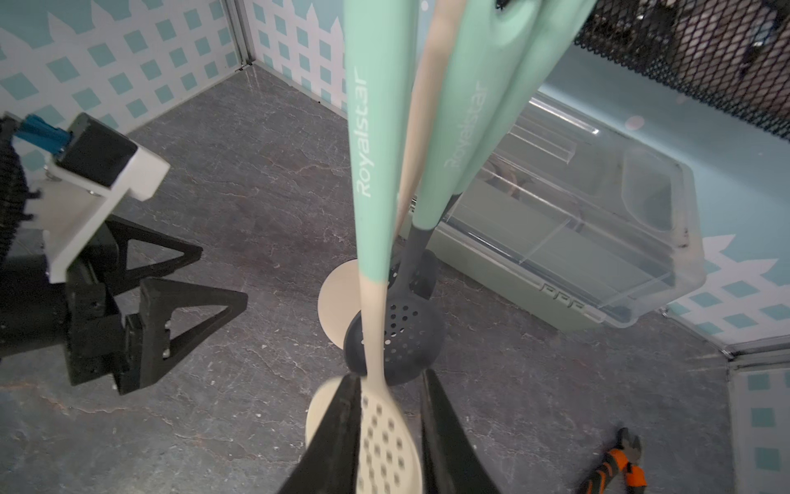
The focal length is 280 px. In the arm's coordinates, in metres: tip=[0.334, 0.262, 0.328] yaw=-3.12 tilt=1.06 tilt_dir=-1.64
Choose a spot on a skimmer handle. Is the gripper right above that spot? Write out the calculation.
Skimmer handle: at (368, 128)
Where the gripper would land: (349, 425)
Error right in the picture: about -0.017 m (as if seen from straight overhead; perspective puts the point's pixel right of the landing spot)
Error up in the picture: about 0.060 m
Picture right, in the arm's axes = (cos(yaw), sin(yaw)) = (cos(-3.12), sin(-3.12)) = (-1.000, -0.022)
Picture up, in the arm's axes = (-sin(yaw), cos(yaw)) = (0.022, -1.000)
Move = error right * picture right + error up * picture up = -0.017 * (-1.000, -0.022) + 0.060 * (0.022, -1.000) = (0.018, -0.060) m
Target = tip + move = (0.334, 0.262) + (0.018, -0.060) = (0.352, 0.202) m
Distance to move = sqrt(0.018^2 + (-0.060)^2) = 0.063 m
Lined up (within 0.02 m)? 0.063 >= 0.02, so no
